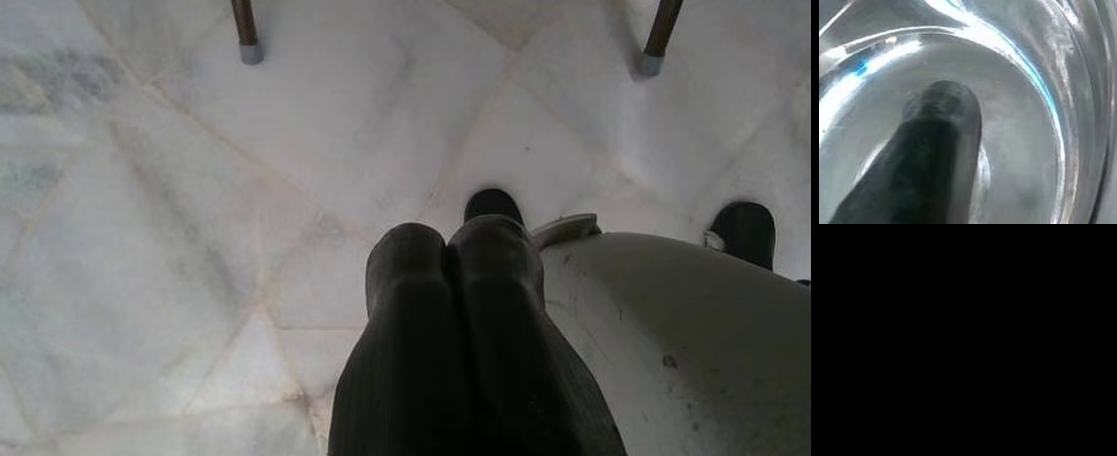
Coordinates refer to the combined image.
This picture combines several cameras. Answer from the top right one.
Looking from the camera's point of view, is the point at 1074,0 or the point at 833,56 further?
the point at 833,56

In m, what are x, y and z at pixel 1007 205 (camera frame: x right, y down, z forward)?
(0.010, 0.024, 0.120)

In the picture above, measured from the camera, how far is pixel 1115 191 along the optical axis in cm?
6.1

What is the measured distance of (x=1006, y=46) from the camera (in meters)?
0.135

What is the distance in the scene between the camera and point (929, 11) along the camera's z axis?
149mm

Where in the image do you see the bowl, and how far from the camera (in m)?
[826, 69], 0.164 m

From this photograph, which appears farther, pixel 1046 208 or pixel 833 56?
pixel 833 56

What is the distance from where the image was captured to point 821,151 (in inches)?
6.24

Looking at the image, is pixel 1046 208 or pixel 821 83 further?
pixel 821 83

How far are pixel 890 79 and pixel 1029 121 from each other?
0.171ft

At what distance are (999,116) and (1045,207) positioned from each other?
0.029 meters

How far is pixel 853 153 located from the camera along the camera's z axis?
0.153 metres

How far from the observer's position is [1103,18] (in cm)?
8.5

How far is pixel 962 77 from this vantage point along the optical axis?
0.142 m

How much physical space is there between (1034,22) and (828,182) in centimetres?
8.1

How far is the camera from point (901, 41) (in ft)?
0.512

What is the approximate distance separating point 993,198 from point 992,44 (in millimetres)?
45

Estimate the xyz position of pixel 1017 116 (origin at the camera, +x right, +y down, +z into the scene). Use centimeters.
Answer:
(1.4, 0.1, 12.8)
